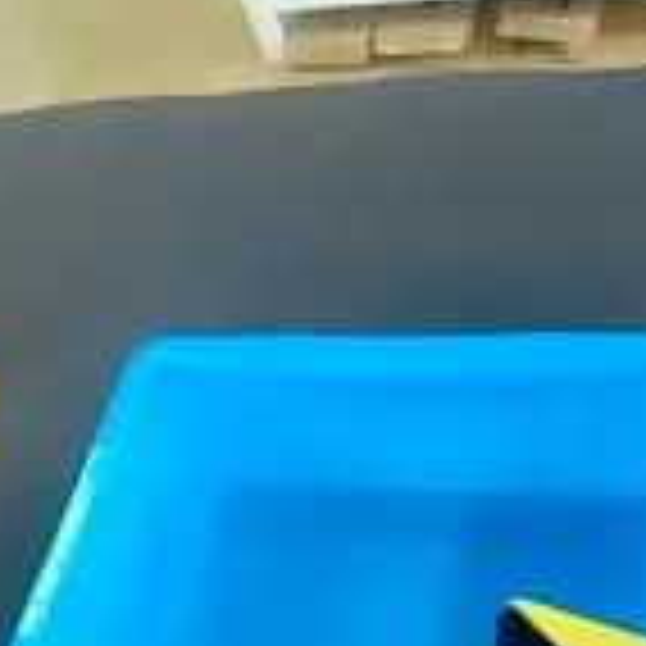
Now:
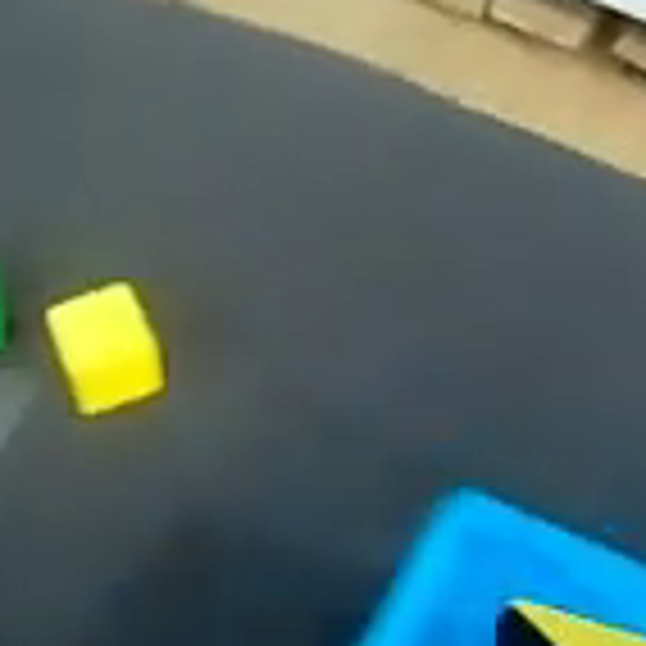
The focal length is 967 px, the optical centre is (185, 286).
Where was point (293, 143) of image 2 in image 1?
[68, 180]
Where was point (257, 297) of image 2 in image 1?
[53, 305]
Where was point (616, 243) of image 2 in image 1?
[352, 138]
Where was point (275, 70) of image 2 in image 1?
[48, 133]
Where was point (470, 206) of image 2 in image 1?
[219, 165]
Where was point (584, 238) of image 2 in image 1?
[322, 146]
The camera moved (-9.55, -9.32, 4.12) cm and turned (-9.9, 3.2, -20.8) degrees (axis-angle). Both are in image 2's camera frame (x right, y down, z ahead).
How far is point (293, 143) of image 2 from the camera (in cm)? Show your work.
In image 1: (68, 180)
Lens distortion: small
Without the rotation = (68, 180) rotated by (9.9, -3.2, 20.8) degrees = (87, -39)
Shift in x = 87 - 293 = -206 px
Pixels from centre = 87 - 185 = -98 px
Depth = (focal length · move right - pixels from centre · move ahead) / shift = (967 · (-9.55) - (-98) · 4.12) / (-206) = (-9234.85 - (-403.76)) / (-206) = -8831.09 / (-206) = 42.9 cm
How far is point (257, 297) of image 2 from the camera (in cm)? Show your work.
In image 1: (53, 305)
Lens distortion: small
Without the rotation = (53, 305) rotated by (9.9, -3.2, 20.8) degrees = (28, 80)
Shift in x = 28 - 257 = -229 px
Pixels from centre = 28 - 185 = -157 px
Depth = (focal length · move right - pixels from centre · move ahead) / shift = (967 · (-9.55) - (-157) · 4.12) / (-229) = (-9234.85 - (-646.84)) / (-229) = -8588.01 / (-229) = 37.5 cm
